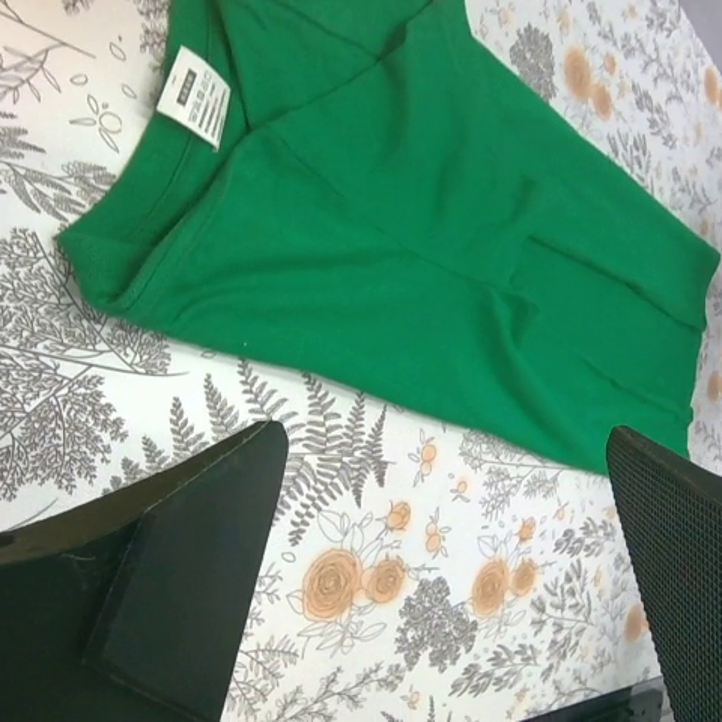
Sorting the image centre and the white tag near (196, 94) by x descending, which comes first, the object or the centre? -> the centre
Would the test x > width / 2 evaluate to true for the white tag near (196, 94)? -> no
